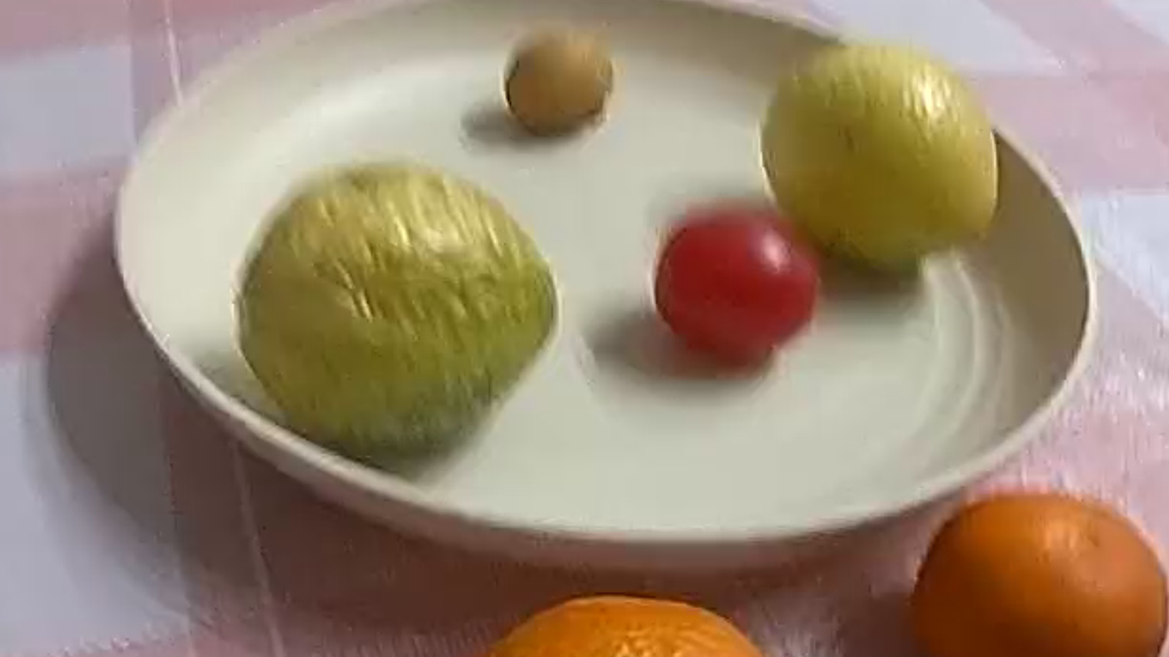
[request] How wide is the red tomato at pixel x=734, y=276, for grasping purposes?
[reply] 0.029 meters.
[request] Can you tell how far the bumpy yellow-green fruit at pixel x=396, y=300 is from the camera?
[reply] 0.168 meters.
